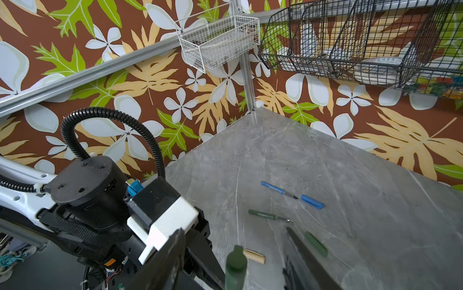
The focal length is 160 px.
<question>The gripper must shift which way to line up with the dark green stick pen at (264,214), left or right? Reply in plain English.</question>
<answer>The dark green stick pen at (264,214) is positioned to the gripper's right.</answer>
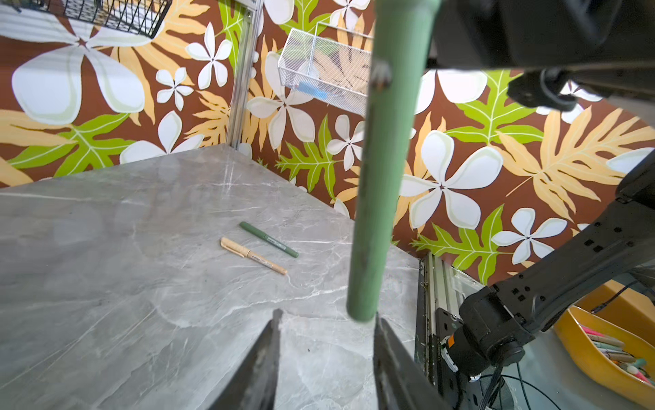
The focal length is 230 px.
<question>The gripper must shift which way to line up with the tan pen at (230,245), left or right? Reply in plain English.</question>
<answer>The tan pen at (230,245) is positioned to the gripper's left.</answer>
